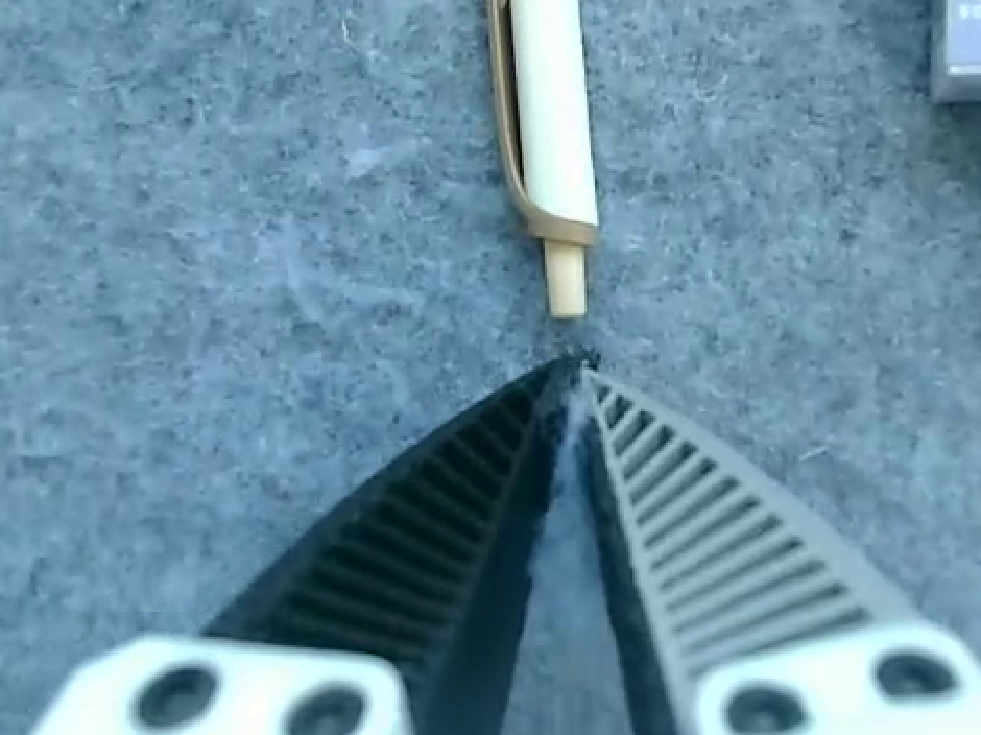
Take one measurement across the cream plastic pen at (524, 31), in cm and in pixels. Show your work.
Physical span ≈ 1.5 cm
Opposite edges: (489, 35), (581, 27)
Apparent span = √((581 - 489)² + (35 - 27)²) = 92 px
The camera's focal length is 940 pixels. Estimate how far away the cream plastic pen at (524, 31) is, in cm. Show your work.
Depth = focal length × physical span / apparent span = 940 × 1.5 / 92 = 15.3 cm
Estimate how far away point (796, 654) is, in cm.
7.6
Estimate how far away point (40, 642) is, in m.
0.15
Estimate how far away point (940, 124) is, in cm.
14.4
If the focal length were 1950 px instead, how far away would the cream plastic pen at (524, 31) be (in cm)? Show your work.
Depth = focal length × physical span / apparent span = 1950 × 1.5 / 92 = 31.8 cm
